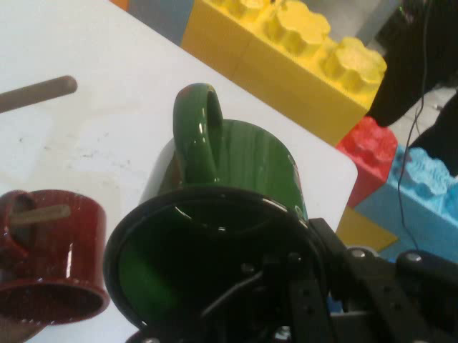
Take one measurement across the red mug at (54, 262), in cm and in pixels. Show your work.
Actual size ≈ 12.3 cm
Opposite edges: (54, 190), (54, 324)
Apparent size = 324 − 190 = 134 px
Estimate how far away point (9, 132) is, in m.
0.52
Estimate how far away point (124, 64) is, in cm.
63.8
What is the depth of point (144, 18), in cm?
105.2
